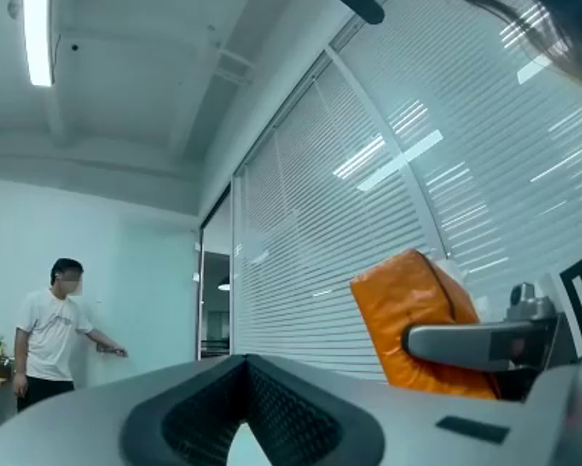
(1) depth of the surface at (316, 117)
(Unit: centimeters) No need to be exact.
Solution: Roughly 100 centimeters
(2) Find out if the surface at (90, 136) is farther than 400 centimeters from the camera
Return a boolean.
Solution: False
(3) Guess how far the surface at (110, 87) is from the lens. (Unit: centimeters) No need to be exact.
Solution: Roughly 159 centimeters
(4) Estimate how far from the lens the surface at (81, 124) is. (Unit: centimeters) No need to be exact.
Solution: Roughly 178 centimeters
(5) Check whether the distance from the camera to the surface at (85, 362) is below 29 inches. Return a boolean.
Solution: False
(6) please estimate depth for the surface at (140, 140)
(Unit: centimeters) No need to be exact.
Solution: Roughly 234 centimeters
